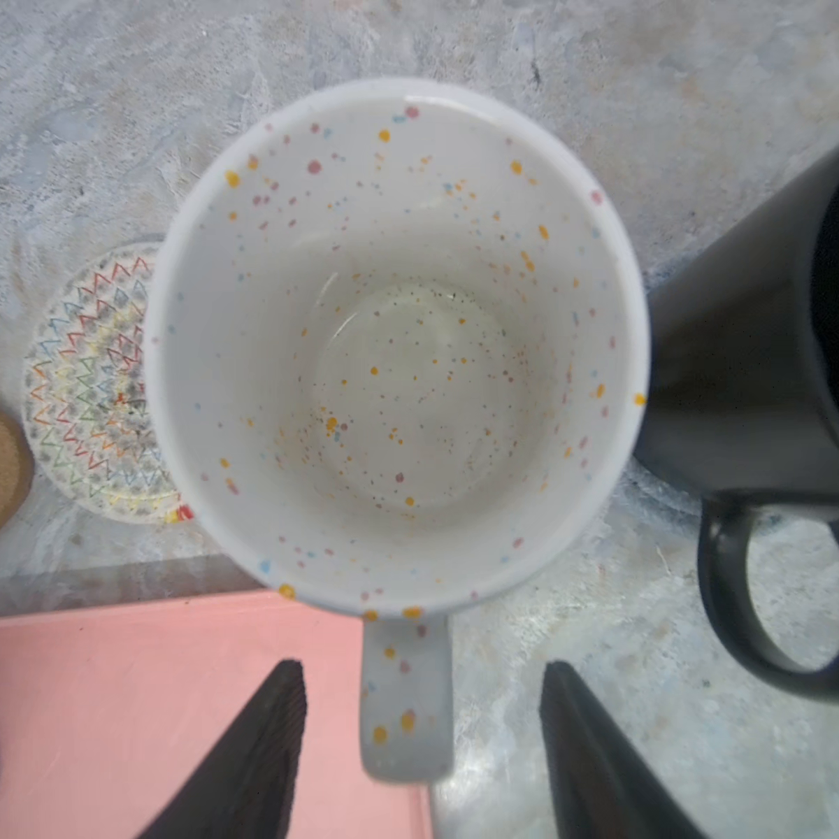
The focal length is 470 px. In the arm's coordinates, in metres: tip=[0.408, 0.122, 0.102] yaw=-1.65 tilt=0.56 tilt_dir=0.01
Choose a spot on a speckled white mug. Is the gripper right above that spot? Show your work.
Speckled white mug: pixel (398, 347)
Going straight down, the gripper lands at: (416, 688)
Offset right in the image ~ -0.011 m
Offset up in the image ~ 0.082 m
Image right, in the arm's axes = (cos(yaw), sin(yaw)) = (cos(-1.65), sin(-1.65)) = (-0.079, -0.997)
Image up, in the arm's axes = (-sin(yaw), cos(yaw)) = (0.997, -0.079)
Move = offset right * image right + offset up * image up = -0.011 * (-0.079, -0.997) + 0.082 * (0.997, -0.079) = (0.083, 0.004) m
New position = tip + move = (0.408, 0.122) + (0.083, 0.004) = (0.491, 0.126) m
Distance to move = sqrt(0.083**2 + 0.004**2) = 0.083 m
Lined up (within 0.02 m)? 0.083 >= 0.02, so no
